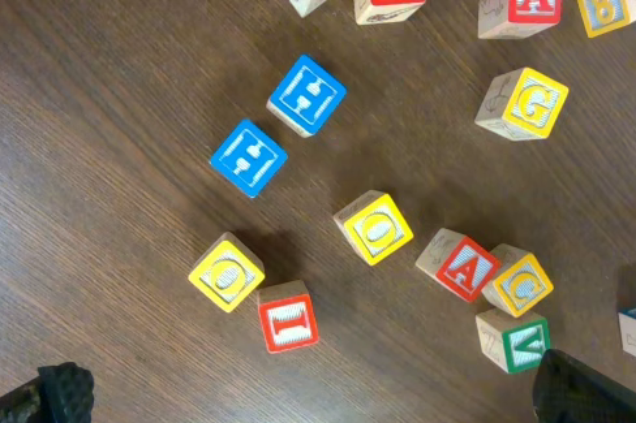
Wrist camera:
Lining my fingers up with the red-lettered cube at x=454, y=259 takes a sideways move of 0.089 m to the right.
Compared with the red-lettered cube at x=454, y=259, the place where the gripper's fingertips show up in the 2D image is lower.
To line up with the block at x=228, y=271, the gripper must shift left.
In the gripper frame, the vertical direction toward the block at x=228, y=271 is down.
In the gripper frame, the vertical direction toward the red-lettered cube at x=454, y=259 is down.
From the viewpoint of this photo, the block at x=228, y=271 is 0.229 m away.
